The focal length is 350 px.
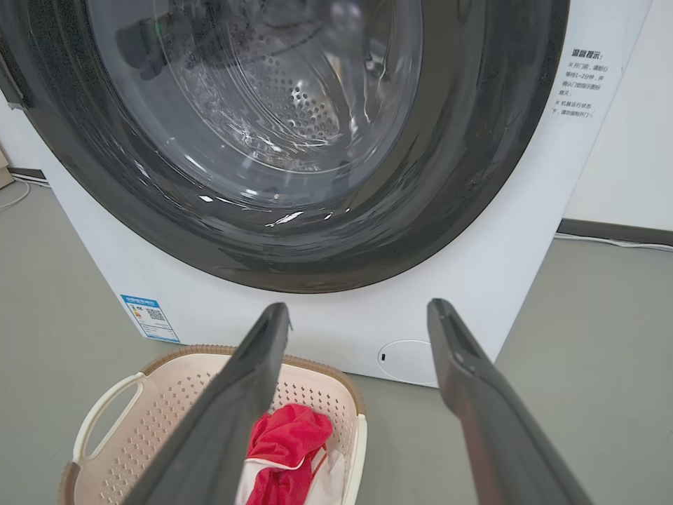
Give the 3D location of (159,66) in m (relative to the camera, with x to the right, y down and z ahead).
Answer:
(-0.169, -0.178, 0.329)

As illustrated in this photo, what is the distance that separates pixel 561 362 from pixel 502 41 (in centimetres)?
55.1

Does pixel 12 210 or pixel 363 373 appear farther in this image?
pixel 12 210

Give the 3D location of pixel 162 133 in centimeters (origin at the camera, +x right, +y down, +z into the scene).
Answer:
(-17.9, -12.3, 35.8)

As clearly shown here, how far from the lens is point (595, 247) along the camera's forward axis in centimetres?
77.9

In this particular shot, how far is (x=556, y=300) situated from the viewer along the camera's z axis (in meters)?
0.669

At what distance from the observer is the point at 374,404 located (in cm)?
52.1

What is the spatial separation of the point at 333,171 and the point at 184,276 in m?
0.276

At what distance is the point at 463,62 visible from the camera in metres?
0.232

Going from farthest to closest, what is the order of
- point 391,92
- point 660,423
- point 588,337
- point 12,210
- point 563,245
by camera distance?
point 12,210, point 563,245, point 588,337, point 660,423, point 391,92

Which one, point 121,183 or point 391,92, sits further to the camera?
point 121,183

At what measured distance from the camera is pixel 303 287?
1.337 ft

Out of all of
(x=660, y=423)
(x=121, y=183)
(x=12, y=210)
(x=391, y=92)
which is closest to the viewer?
(x=391, y=92)

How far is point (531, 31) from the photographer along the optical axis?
0.687ft

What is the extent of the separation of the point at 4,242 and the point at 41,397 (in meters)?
0.617

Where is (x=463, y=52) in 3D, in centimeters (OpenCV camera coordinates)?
(8.7, -13.7, 22.9)

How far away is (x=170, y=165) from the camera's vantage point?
37.0cm

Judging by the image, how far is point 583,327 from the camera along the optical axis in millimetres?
616

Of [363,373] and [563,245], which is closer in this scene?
[363,373]

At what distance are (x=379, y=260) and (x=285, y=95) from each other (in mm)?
186

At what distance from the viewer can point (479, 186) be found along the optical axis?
0.280 metres

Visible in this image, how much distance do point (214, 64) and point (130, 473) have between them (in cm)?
46.0

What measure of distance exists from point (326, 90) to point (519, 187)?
195 millimetres
